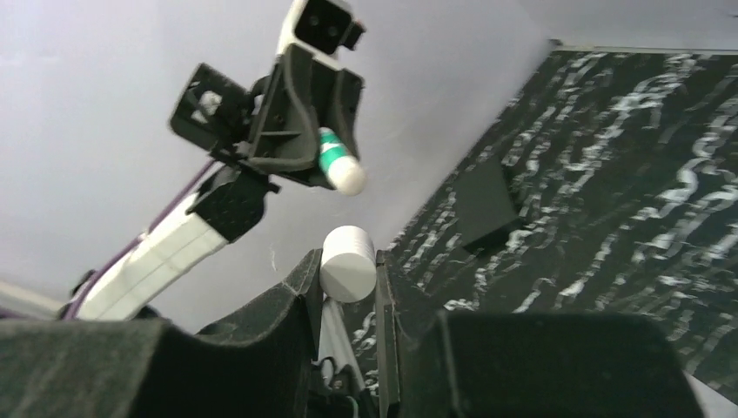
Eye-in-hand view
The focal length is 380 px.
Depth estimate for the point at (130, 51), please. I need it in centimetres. 59.6 centimetres or so.
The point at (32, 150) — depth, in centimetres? Its depth is about 60.9 centimetres.
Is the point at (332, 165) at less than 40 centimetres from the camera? yes
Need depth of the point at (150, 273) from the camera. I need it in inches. Approximately 15.7 inches.
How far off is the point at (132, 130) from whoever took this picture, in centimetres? It's roughly 64.0 centimetres from the lens.
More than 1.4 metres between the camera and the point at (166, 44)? no
